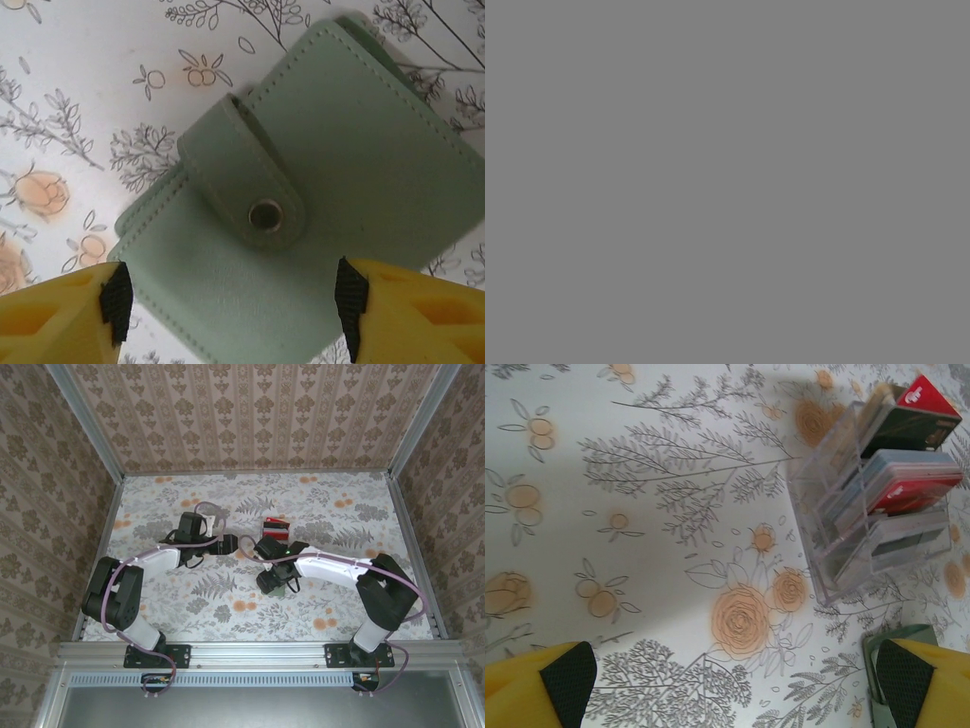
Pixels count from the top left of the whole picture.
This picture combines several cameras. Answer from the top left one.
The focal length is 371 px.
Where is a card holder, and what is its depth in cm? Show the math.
Location: (359, 165)
Edges: (157, 317), (423, 103)
Span in pixels = √((423 - 157)² + (317 - 103)²) = 341 px
Real span ≈ 10.5 cm
Depth = focal length · real span / span in pixels = 371 · 10.5 / 341 = 11.4 cm
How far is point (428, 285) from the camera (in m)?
0.073
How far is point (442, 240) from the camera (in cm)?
10.7
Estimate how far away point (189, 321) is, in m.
0.120
